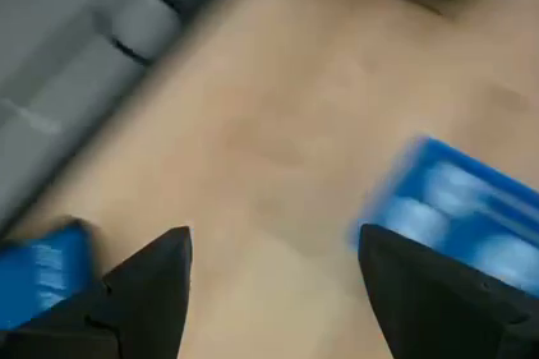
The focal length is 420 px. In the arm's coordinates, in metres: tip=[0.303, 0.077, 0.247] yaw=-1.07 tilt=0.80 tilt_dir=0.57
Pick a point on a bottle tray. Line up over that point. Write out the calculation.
Bottle tray: pixel (491, 233)
Going straight down, the gripper lands at: (274, 326)
Gap right in the picture ≈ 0.167 m
Gap up in the picture ≈ 0.061 m
Picture right, in the arm's axes = (cos(yaw), sin(yaw)) = (cos(-1.07), sin(-1.07)) = (0.480, -0.877)
Picture up, in the arm's axes = (-sin(yaw), cos(yaw)) = (0.877, 0.480)
Move = gap right · picture right + gap up · picture up = 0.167 · (0.480, -0.877) + 0.061 · (0.877, 0.480) = (0.134, -0.117) m
Goal = tip + move = (0.303, 0.077) + (0.134, -0.117) = (0.437, -0.040) m
Distance to move = √(0.134² + (-0.117)²) = 0.178 m
Lined up before moving (within 0.02 m)? 0.178 ≥ 0.02, so no
